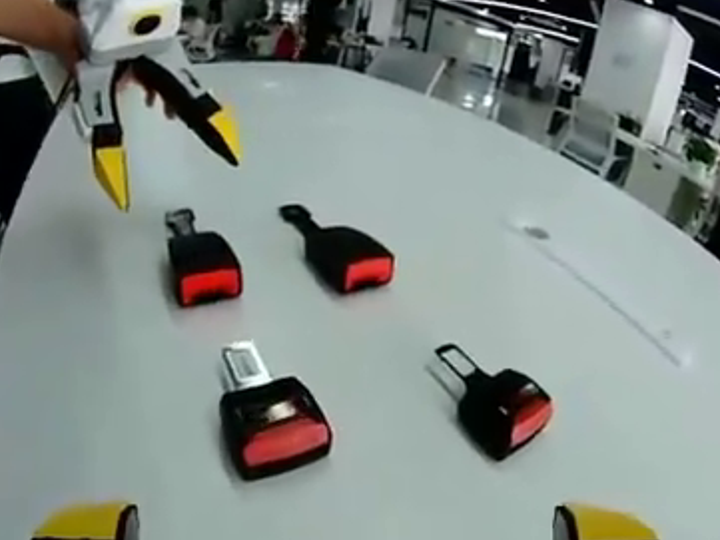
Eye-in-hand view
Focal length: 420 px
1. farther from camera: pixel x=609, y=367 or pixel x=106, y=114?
Pixel x=609, y=367.
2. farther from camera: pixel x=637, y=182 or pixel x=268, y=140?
Pixel x=637, y=182.
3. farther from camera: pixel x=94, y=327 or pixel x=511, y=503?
Pixel x=94, y=327.
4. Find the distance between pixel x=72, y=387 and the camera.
8.3 in.
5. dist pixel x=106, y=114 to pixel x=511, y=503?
14.9 in.
